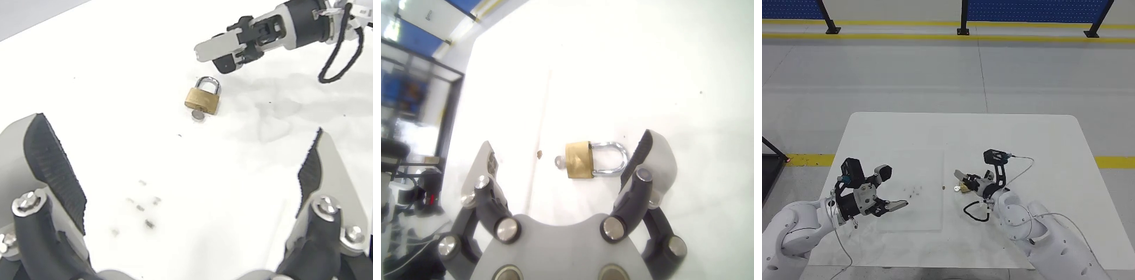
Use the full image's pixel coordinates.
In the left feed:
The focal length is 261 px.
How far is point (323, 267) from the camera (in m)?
0.06
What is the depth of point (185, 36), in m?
0.49
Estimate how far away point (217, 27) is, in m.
0.53
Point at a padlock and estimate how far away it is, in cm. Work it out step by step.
Position in the image: (203, 96)
Edges: (191, 88), (219, 100)
Span in the image = sqrt((219 - 191)^2 + (100 - 88)^2) = 30 px
True span: about 4.2 cm
Distance = focal length * true span / span in the image = 261 * 4.2 / 30 = 36.5 cm
